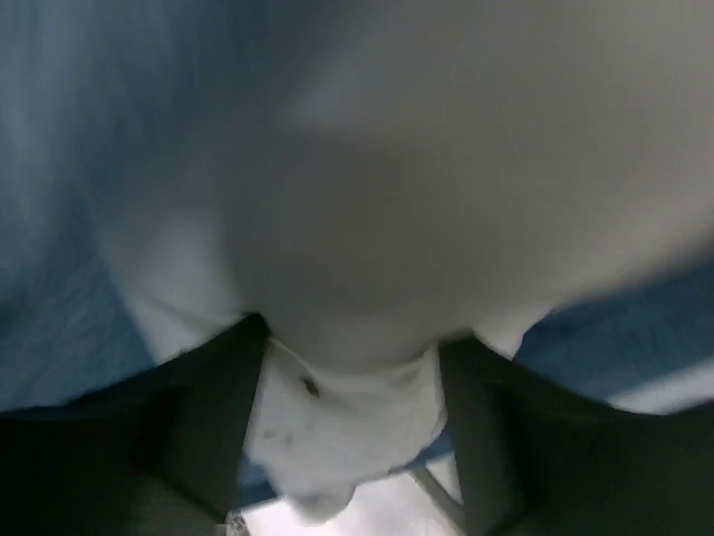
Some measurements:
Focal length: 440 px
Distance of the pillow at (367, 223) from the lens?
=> 5.3 in
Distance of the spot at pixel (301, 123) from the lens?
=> 5.0 in
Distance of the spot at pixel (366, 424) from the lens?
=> 6.4 in
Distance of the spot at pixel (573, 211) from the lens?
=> 5.5 in
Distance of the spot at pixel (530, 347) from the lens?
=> 8.4 in
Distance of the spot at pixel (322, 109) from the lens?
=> 5.0 in
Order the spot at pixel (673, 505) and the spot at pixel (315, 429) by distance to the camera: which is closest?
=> the spot at pixel (673, 505)
